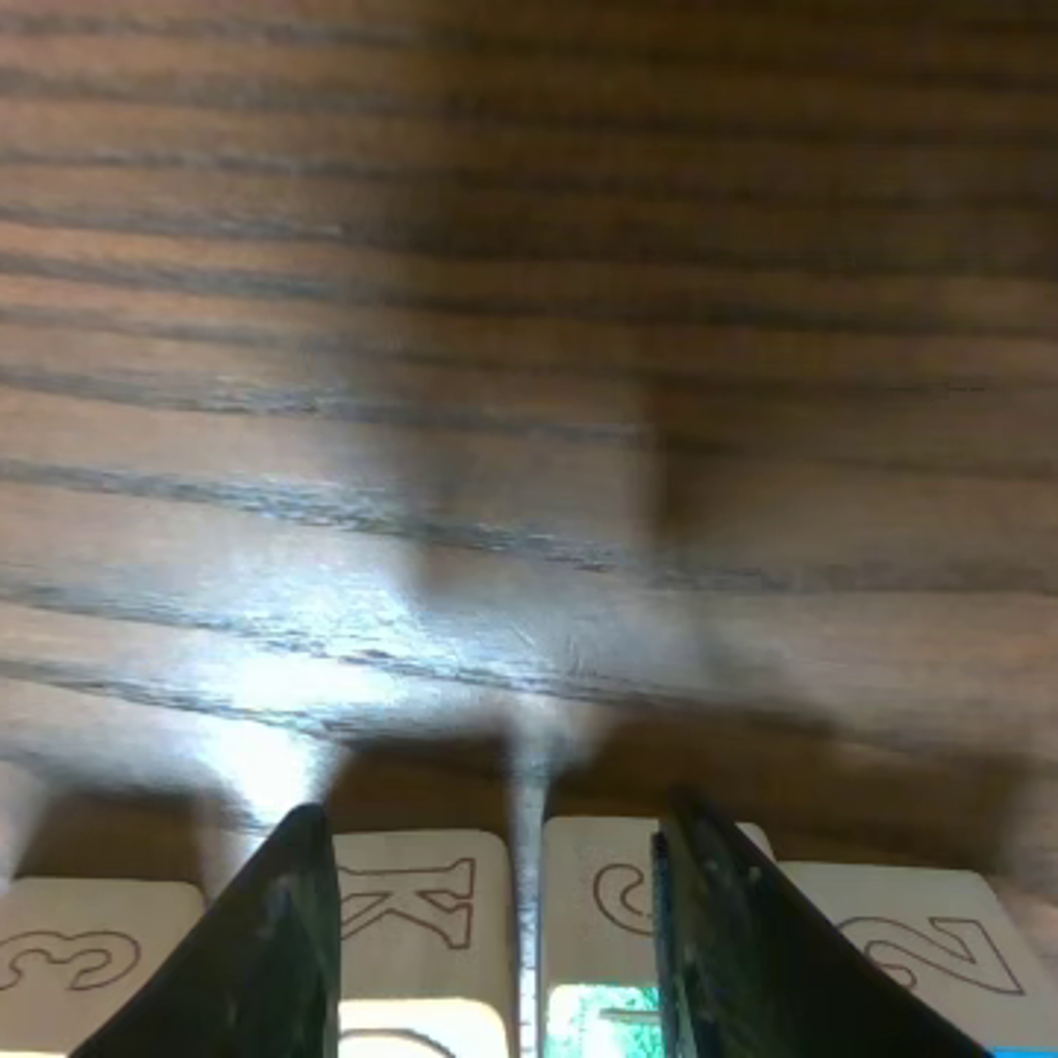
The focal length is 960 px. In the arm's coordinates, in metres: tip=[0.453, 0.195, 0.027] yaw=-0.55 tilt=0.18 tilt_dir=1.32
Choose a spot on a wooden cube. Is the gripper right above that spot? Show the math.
Wooden cube: at (430, 938)
Where the gripper would land: (483, 725)
Error right in the picture ≈ -0.005 m
Error up in the picture ≈ -0.018 m
Picture right, in the arm's axes = (cos(yaw), sin(yaw)) = (cos(-0.55), sin(-0.55)) = (0.853, -0.523)
Picture up, in the arm's axes = (-sin(yaw), cos(yaw)) = (0.523, 0.853)
Move = error right × picture right + error up × picture up = -0.005 × (0.853, -0.523) + (-0.018) × (0.523, 0.853) = (-0.014, -0.013) m
New position = tip + move = (0.453, 0.195) + (-0.014, -0.013) = (0.439, 0.182) m
Distance to move = √((-0.014)² + (-0.013)²) = 0.019 m
Lined up (within 0.02 m)? 0.019 < 0.02, so yes
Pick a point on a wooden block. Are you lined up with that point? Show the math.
Wooden block: at (72, 941)
Where the gripper would land: (483, 725)
Error right in the picture ≈ -0.053 m
Error up in the picture ≈ -0.028 m
Picture right, in the arm's axes = (cos(yaw), sin(yaw)) = (cos(-0.55), sin(-0.55)) = (0.853, -0.523)
Picture up, in the arm's axes = (-sin(yaw), cos(yaw)) = (0.523, 0.853)
Move = error right × picture right + error up × picture up = -0.053 × (0.853, -0.523) + (-0.028) × (0.523, 0.853) = (-0.060, 0.004) m
New position = tip + move = (0.453, 0.195) + (-0.060, 0.004) = (0.393, 0.199) m
Distance to move = √((-0.060)² + 0.004²) = 0.060 m
Lined up (within 0.02 m)? 0.060 ≥ 0.02, so no
